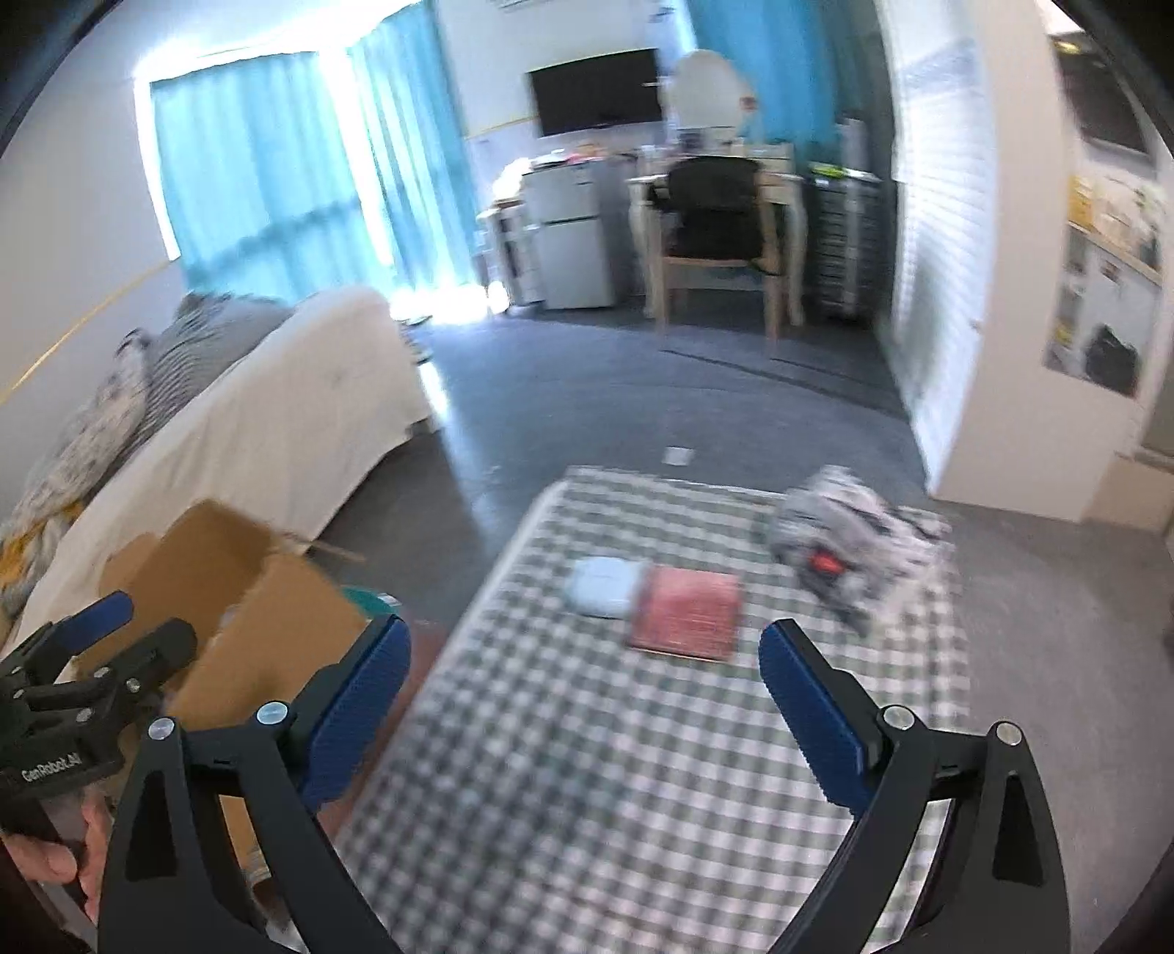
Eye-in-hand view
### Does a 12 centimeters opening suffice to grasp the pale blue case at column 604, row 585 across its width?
Yes

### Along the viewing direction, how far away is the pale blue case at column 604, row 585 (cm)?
Approx. 32.3 centimeters

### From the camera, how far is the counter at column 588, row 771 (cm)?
Approx. 23.2 centimeters

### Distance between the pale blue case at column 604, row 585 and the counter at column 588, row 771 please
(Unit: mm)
Approx. 134 millimeters

